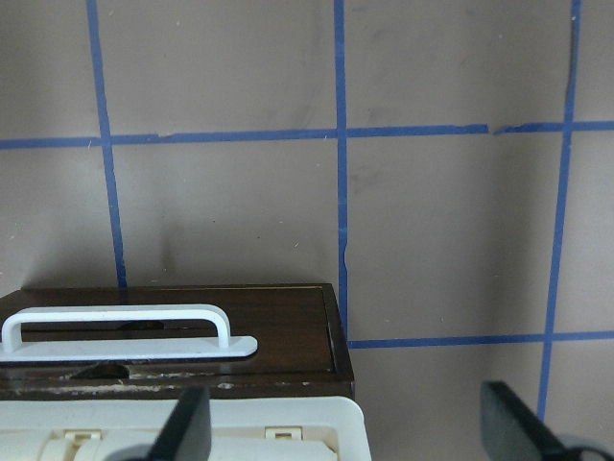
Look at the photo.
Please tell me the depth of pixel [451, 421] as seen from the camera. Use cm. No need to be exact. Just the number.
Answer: 53
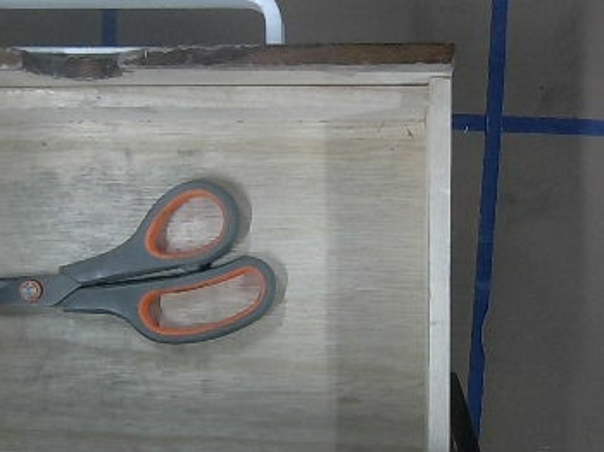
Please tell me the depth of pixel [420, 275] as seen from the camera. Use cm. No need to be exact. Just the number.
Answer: 39
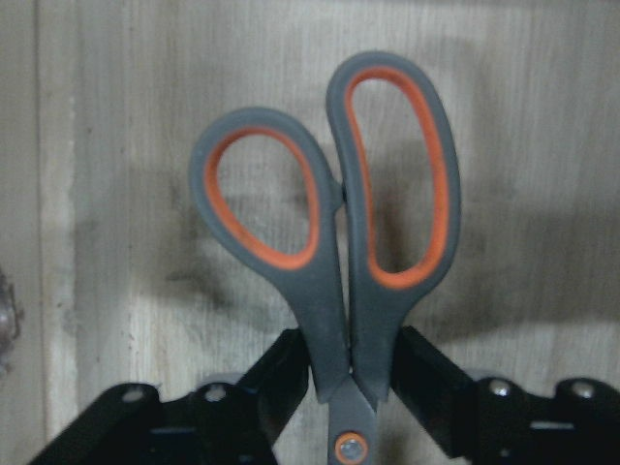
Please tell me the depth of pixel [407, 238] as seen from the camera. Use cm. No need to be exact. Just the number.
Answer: 16
